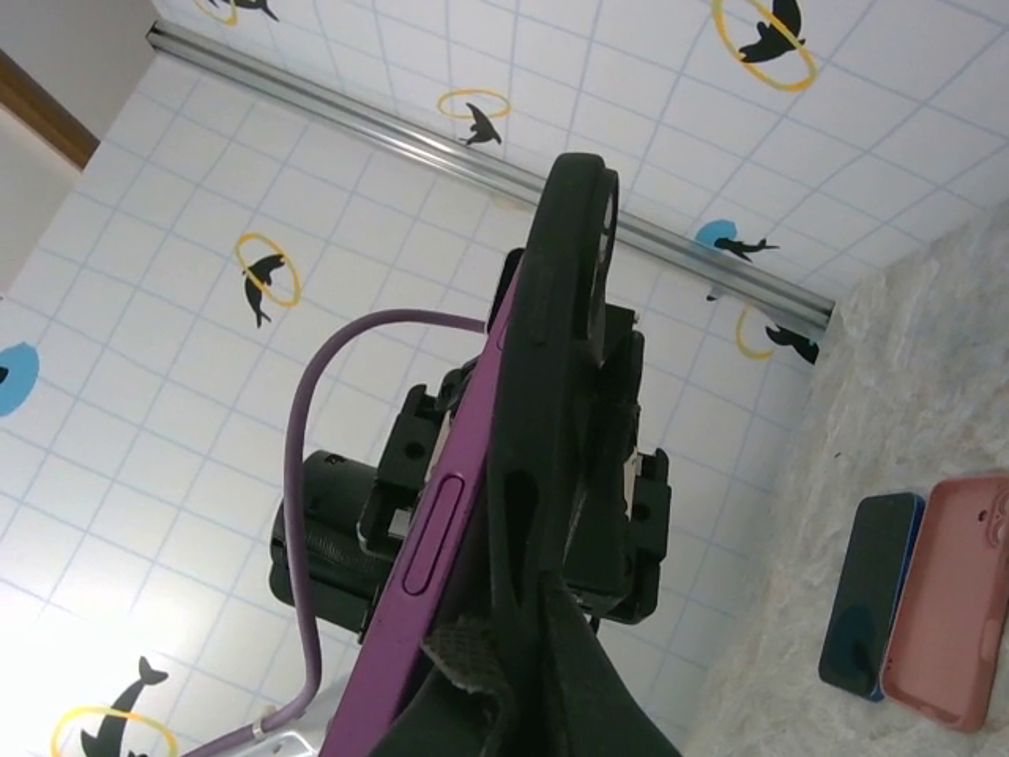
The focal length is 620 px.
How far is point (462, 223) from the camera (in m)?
0.808
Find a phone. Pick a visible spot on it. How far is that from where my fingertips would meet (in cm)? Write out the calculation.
Where the fingertips would meet: at (523, 604), depth: about 9.5 cm
Phone: at (888, 519), depth: about 45.4 cm
Forward = object depth - fingertip depth = 45.4 - 9.5 = 35.9 cm
Right of the fingertips: about 27.9 cm
Down from the fingertips: about 6.9 cm
Total distance = sqrt(forward^2 + right^2 + down^2) = sqrt(35.9^2 + 27.9^2 + 6.9^2) = 46.0 cm
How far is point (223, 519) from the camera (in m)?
0.725
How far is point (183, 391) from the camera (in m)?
0.750
